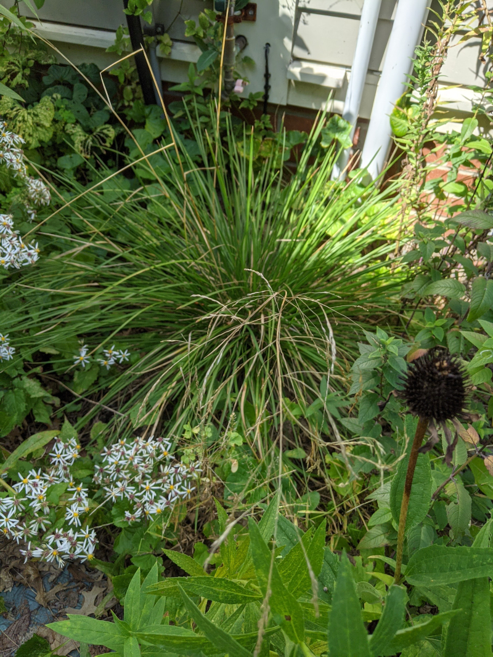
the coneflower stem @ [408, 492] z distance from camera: 36cm
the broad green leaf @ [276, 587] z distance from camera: 31cm
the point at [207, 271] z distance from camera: 87cm
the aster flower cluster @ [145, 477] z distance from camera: 68cm
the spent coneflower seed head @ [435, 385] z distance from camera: 35cm
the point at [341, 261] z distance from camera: 92cm
